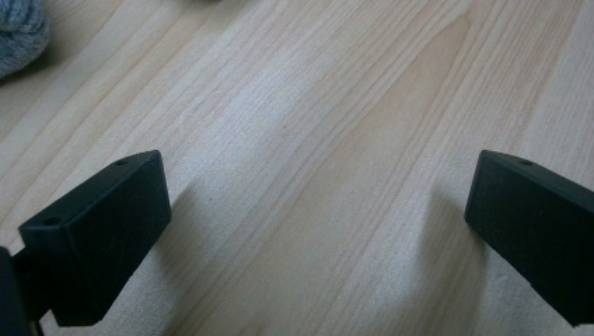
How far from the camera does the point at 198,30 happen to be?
0.409 ft

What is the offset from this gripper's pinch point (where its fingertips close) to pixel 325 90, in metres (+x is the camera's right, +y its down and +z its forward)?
(0.001, -0.031, 0.002)

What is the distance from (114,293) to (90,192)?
2.1cm

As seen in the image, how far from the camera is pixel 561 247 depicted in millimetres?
61

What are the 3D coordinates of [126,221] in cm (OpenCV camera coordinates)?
(-3.8, 1.2, 6.7)

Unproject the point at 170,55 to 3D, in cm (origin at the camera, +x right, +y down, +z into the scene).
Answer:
(-5.0, -4.5, 12.0)

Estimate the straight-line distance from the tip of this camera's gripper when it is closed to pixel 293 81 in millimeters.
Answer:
37

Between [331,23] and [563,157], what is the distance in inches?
3.91

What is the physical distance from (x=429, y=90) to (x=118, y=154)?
11.4 centimetres

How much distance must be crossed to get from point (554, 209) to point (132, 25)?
0.153m

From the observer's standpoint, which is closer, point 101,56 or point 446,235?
point 446,235

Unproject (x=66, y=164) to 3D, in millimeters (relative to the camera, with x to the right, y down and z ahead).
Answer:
(-78, -1, 102)

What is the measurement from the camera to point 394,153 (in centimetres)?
10.4

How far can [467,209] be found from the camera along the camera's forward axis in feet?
0.308

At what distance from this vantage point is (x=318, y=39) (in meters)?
0.123

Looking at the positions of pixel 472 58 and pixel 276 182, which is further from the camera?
pixel 472 58

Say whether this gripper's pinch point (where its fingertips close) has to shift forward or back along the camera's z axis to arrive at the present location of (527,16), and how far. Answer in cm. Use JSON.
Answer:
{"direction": "forward", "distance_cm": 1.8}

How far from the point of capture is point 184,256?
0.298 feet

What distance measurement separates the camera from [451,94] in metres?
0.114

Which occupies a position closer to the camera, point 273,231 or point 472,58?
point 273,231

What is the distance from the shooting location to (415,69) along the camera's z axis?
0.387ft

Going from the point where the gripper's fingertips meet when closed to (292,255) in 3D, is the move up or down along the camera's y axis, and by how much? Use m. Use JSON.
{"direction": "down", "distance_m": 0.024}

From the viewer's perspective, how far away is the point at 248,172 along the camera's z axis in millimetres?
101

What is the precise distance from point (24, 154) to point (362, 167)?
11.5 cm

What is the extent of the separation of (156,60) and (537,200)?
0.424ft
